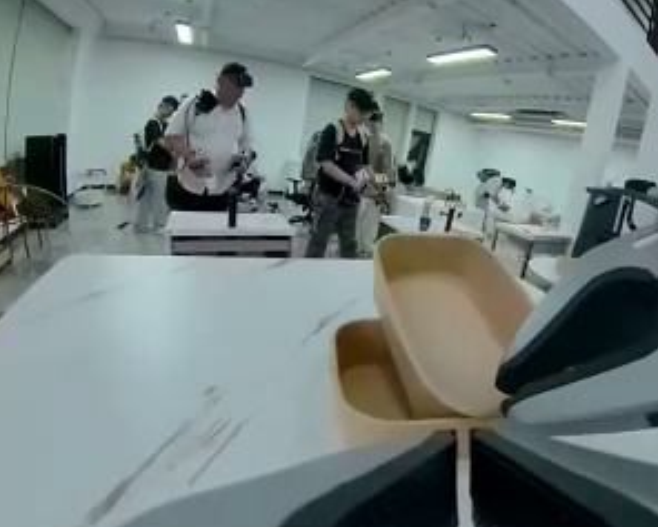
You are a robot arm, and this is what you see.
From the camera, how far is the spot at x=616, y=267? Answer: Approximately 119 mm.
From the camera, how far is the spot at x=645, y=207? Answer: Approximately 1731 mm.
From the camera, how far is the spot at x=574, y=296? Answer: Approximately 132 mm.
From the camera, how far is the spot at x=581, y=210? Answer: Approximately 2601 mm.
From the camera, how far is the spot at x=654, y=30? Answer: Approximately 2188 mm.
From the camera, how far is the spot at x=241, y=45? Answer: Approximately 5204 mm.
